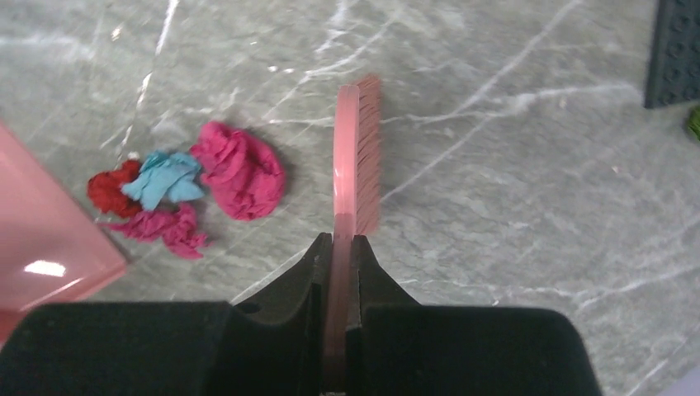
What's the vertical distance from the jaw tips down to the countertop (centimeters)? 12.7 centimeters
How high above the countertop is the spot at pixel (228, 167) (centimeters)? 2.1 centimeters
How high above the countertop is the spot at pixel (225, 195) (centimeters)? 2.4 centimeters
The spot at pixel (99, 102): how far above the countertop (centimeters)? 0.0 centimeters
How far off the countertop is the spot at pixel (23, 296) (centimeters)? 1.6 centimeters
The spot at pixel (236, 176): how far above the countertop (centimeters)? 2.3 centimeters
